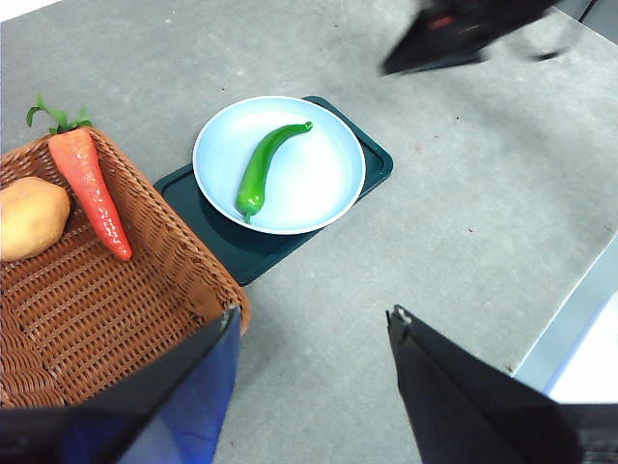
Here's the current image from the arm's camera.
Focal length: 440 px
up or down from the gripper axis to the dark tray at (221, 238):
Down
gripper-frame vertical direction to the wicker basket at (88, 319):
Down
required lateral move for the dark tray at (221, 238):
Left
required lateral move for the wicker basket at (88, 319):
Left
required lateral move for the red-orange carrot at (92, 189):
Left
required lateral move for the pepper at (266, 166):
Left
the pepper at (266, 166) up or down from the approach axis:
Down
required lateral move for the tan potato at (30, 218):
Left
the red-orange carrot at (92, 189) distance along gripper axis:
30.4 centimeters
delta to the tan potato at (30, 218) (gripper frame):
Left by 26.0 centimeters, down by 5.7 centimeters and forward by 26.4 centimeters
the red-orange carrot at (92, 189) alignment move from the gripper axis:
Left by 21.9 centimeters and down by 4.0 centimeters
